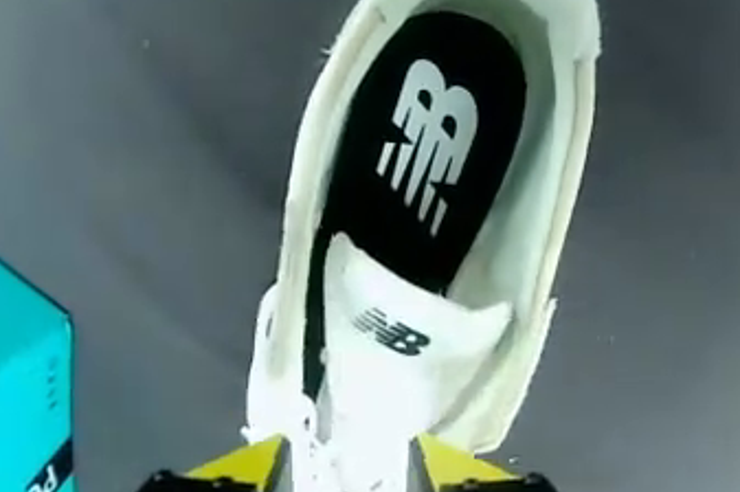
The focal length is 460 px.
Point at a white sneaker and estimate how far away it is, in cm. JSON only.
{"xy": [405, 317], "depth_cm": 11.3}
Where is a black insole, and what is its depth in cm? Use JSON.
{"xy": [433, 124], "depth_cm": 15.1}
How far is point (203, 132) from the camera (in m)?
0.215
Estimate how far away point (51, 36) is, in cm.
21.2
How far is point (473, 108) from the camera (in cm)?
14.5
